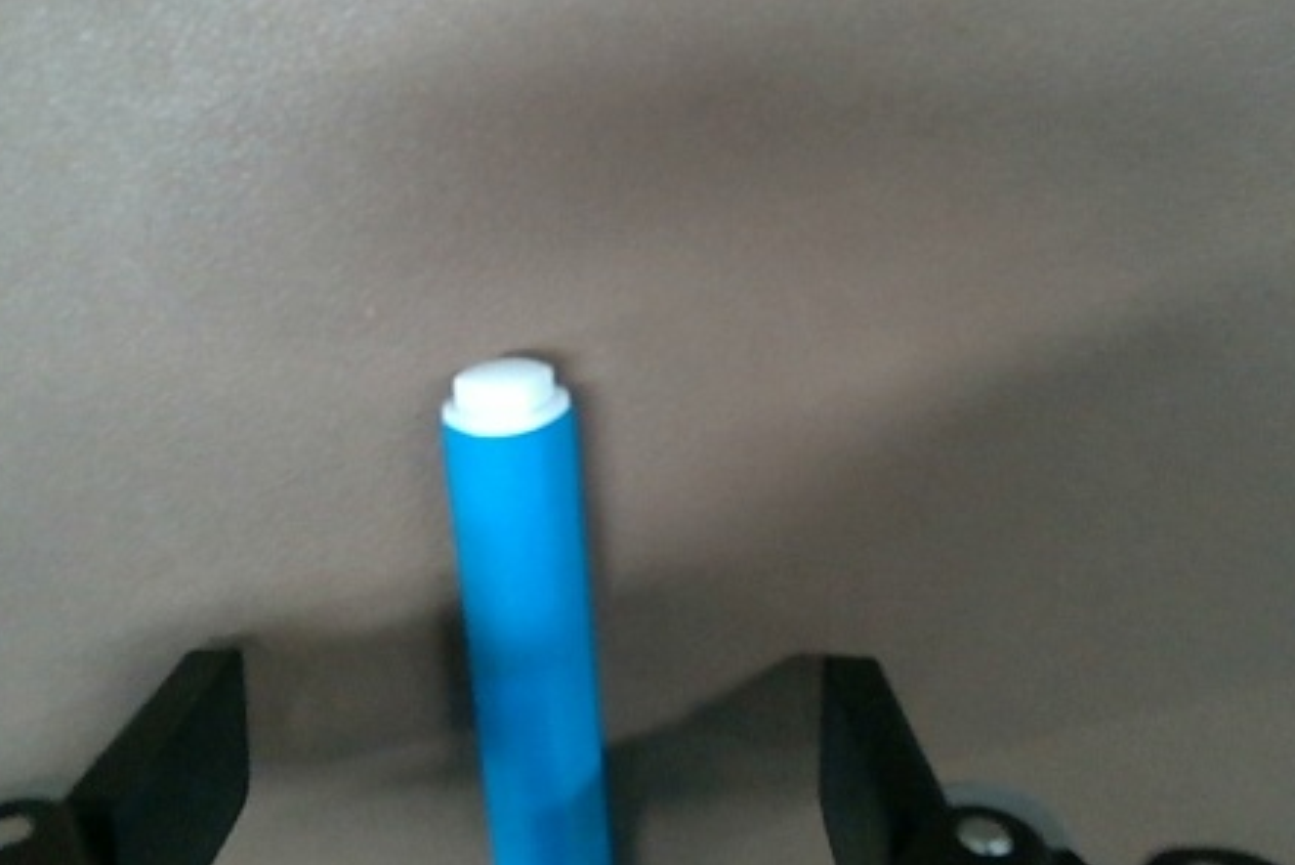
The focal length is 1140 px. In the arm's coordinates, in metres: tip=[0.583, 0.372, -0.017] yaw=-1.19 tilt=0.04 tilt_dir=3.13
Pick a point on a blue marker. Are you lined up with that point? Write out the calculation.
Blue marker: pixel (537, 672)
Spot straight below the gripper: (545, 696)
Gap right in the picture ≈ 0.001 m
Gap up in the picture ≈ 0.014 m
Picture right, in the arm's axes = (cos(yaw), sin(yaw)) = (cos(-1.19), sin(-1.19)) = (0.372, -0.928)
Picture up, in the arm's axes = (-sin(yaw), cos(yaw)) = (0.928, 0.372)
Move = gap right · picture right + gap up · picture up = 0.001 · (0.372, -0.928) + 0.014 · (0.928, 0.372) = (0.013, 0.004) m
Target = tip + move = (0.583, 0.372) + (0.013, 0.004) = (0.596, 0.376) m
Distance to move = √(0.013² + 0.004²) = 0.014 m
Lined up (within 0.02 m)? 0.014 < 0.02, so yes
